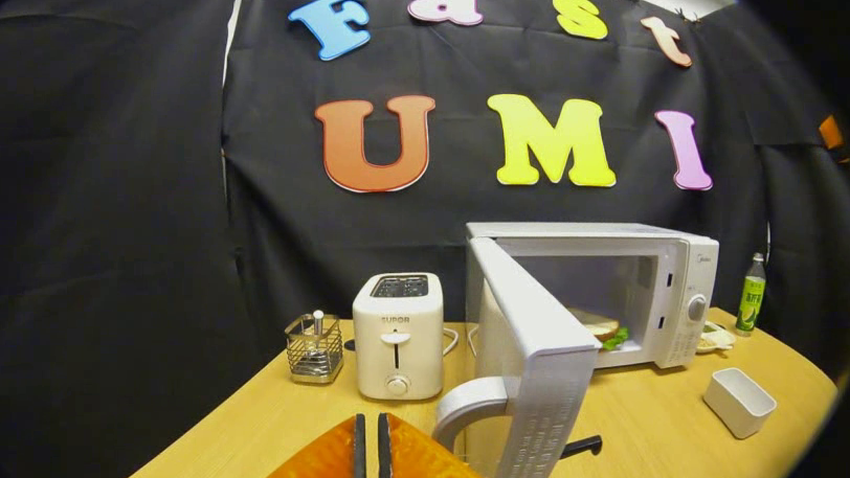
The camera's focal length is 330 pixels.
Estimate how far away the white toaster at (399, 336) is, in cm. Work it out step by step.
Physical size ≈ 11.4 cm
Edges: (354, 336), (442, 336)
Apparent size = 442 - 354 = 88 px
Distance = focal length · physical size / apparent size = 330 · 11.4 / 88 = 42.8 cm
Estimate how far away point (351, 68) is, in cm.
72.2
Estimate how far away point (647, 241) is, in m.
0.353
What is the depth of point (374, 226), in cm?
80.0
